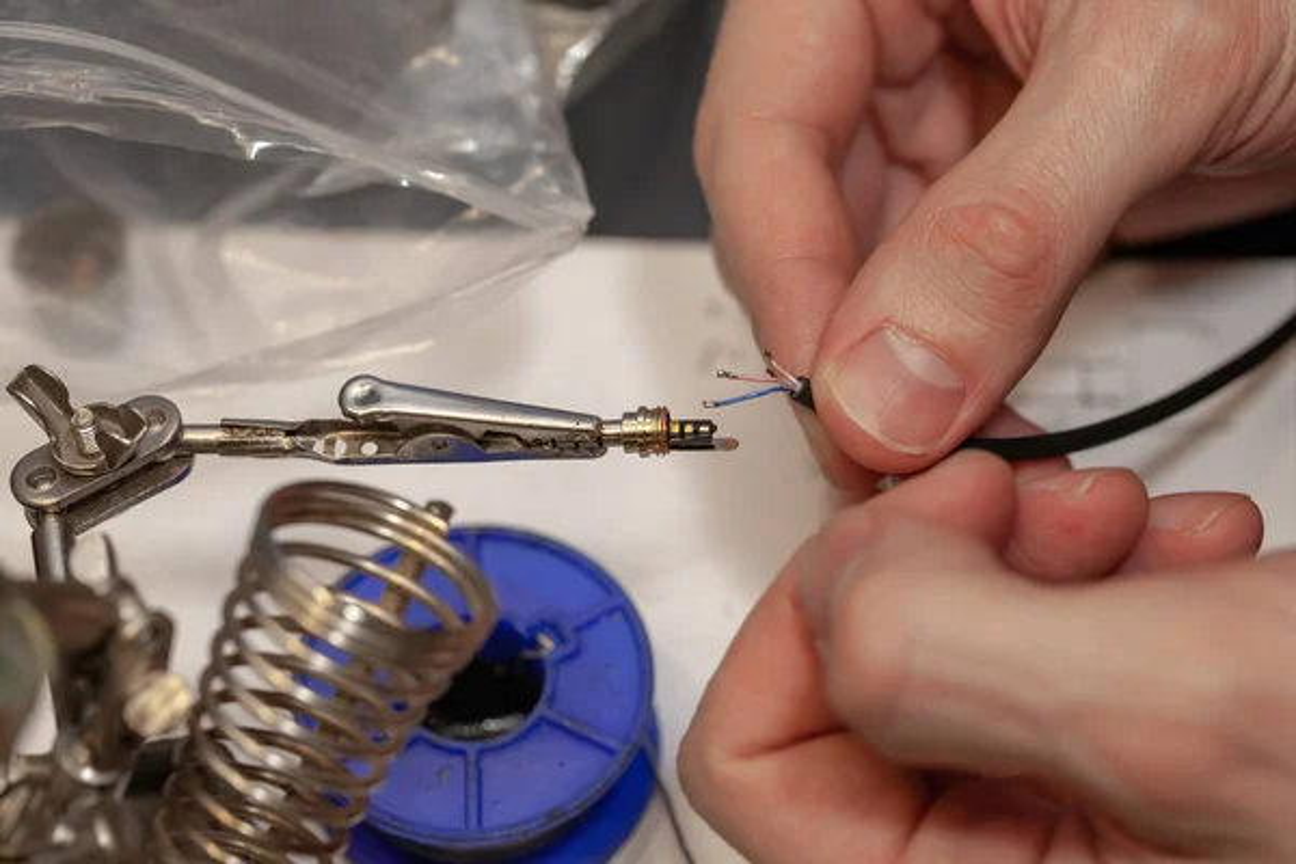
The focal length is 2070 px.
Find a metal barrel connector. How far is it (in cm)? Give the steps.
Location: (662, 433)
Opposite edges: (603, 428), (737, 443)
Size in pixels = √((737 − 603)² + (443 − 428)²) = 135 px
Real size ≈ 1.6 cm
Distance from the camera = focal length × real size ÷ size in pixels = 2070 × 1.6 ÷ 135 = 24.5 cm
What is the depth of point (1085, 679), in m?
0.206
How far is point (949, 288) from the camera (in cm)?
24.6
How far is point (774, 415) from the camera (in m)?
0.308
